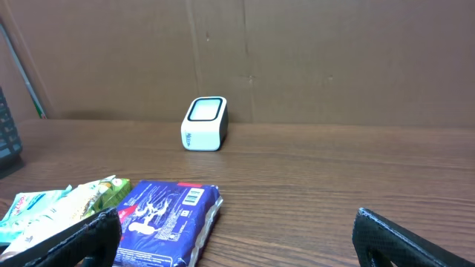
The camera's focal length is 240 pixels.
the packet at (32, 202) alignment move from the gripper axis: left: 327 mm and down: 190 mm
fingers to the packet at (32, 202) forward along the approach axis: 226 mm
